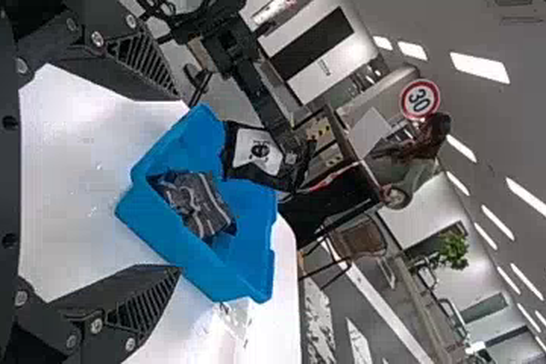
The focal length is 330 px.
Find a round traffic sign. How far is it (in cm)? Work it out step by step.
Pixel: (419, 94)
Edges: (401, 99), (439, 99)
Span in the image = 439 - 401 = 38 px
Physical span: about 40.5 cm
Distance = focal length * physical span / span in the image = 330 * 40.5 / 38 = 351.7 cm
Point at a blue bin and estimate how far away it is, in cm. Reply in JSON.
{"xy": [228, 269], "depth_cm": 39.6}
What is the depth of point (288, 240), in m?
0.820
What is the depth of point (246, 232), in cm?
58.3
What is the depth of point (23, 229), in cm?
28.9
